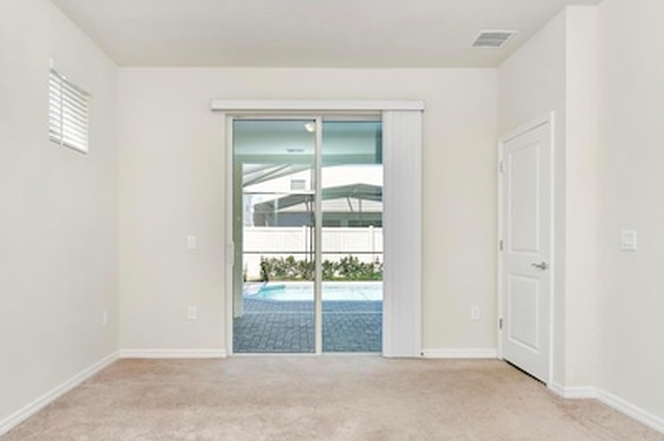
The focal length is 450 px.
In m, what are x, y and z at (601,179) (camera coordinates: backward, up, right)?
(-3.25, 0.26, 1.82)

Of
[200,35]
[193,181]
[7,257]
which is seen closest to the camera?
[7,257]

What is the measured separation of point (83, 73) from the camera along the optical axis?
3431mm

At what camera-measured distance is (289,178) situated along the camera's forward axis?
4462mm

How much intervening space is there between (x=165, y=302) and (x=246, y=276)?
2.76 ft

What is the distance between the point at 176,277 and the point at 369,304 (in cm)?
191

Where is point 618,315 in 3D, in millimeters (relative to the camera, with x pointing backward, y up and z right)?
(-3041, -633, 1840)

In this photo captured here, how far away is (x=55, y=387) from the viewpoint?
286cm

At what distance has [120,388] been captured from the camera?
10.2ft

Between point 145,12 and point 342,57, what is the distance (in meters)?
1.63

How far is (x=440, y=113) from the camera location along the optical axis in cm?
439

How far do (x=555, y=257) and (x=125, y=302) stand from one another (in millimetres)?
3627

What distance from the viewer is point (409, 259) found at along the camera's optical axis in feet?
13.9

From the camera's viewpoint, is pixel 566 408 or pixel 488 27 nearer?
pixel 566 408

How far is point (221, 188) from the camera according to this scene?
4.18 meters

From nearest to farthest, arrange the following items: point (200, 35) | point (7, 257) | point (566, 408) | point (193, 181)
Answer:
point (7, 257) < point (566, 408) < point (200, 35) < point (193, 181)

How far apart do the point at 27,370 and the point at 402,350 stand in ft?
9.83

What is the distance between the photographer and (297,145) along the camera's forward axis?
450 cm

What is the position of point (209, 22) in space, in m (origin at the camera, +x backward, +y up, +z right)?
(-3.31, 1.43, -0.90)

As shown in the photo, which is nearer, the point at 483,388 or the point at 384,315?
the point at 483,388

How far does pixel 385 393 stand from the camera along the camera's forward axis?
10.5 feet

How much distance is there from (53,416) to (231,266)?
1964mm

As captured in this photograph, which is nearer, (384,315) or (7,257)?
(7,257)
